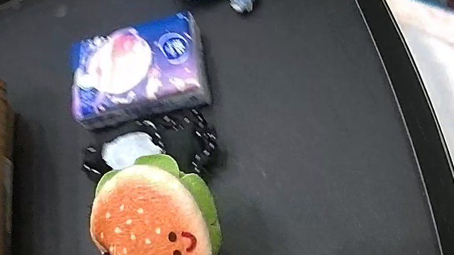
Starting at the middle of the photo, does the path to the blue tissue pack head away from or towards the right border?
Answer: away from
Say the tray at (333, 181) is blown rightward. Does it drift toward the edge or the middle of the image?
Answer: the edge
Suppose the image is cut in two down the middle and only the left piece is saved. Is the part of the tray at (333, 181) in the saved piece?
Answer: no
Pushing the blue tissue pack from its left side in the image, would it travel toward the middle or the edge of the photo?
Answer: the middle
